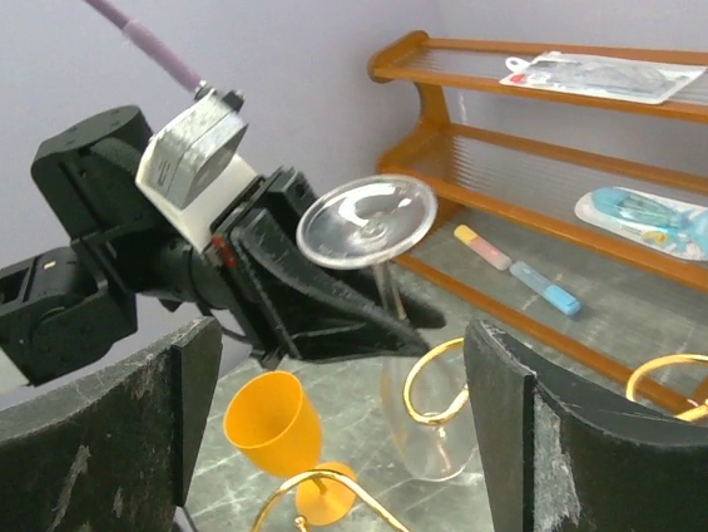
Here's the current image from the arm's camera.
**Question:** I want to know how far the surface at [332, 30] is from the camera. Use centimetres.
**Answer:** 74.2 centimetres

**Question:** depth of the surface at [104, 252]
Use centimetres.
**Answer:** 33.0 centimetres

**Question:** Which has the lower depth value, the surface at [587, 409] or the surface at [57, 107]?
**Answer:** the surface at [587, 409]

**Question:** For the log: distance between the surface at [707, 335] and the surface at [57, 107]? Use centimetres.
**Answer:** 76.0 centimetres

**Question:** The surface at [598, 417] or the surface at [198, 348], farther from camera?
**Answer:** the surface at [198, 348]

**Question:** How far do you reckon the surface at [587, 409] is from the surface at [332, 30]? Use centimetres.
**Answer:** 74.8 centimetres

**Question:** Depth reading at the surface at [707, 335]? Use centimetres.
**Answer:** 59.7 centimetres

